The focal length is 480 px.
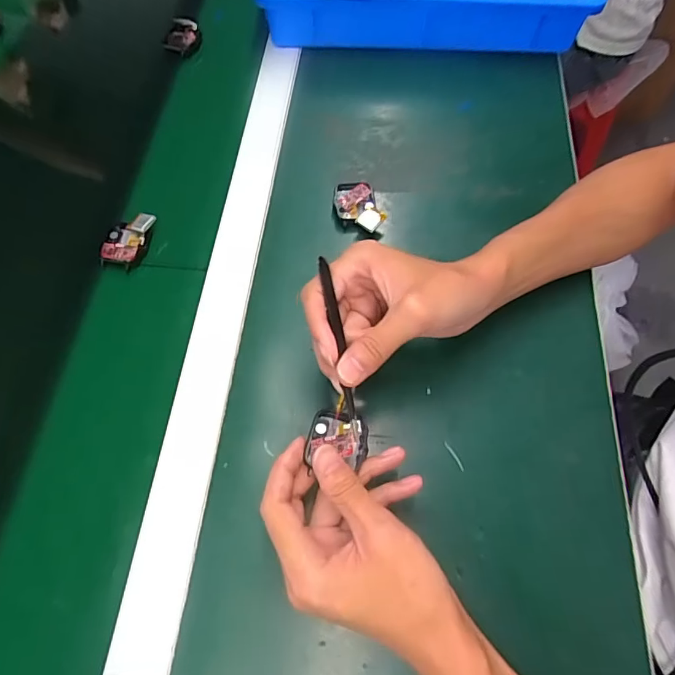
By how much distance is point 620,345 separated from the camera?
3.143ft

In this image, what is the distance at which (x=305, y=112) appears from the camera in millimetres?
512

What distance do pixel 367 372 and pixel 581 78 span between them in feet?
3.010

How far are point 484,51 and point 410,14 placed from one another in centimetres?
10.6

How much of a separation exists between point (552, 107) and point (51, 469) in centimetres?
58.8

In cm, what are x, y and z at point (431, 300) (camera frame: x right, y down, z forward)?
(5.8, -2.3, 29.3)

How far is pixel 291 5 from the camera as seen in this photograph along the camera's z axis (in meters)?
0.500

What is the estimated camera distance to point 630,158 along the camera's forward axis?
1.317 feet

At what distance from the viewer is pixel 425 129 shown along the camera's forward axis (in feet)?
1.629

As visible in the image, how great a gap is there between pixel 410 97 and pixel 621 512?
0.459m

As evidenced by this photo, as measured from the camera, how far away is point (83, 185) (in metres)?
1.092

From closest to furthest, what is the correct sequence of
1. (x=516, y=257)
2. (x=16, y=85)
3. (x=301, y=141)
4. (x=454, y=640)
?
(x=454, y=640) < (x=516, y=257) < (x=301, y=141) < (x=16, y=85)

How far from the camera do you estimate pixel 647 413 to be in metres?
0.487

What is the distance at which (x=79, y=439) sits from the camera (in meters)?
0.373

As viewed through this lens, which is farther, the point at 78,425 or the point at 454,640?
the point at 78,425

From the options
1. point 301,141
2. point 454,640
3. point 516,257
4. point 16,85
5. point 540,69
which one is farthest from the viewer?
point 16,85

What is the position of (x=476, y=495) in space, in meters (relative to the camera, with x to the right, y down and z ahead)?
(0.100, 0.114, 0.342)

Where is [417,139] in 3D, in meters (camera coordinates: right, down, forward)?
(0.082, -0.204, 0.490)

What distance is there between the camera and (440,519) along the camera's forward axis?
0.336m

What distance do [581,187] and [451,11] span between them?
0.260m

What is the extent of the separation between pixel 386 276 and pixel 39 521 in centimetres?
30.4

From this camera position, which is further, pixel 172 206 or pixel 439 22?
pixel 172 206

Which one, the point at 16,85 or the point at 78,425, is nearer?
the point at 78,425
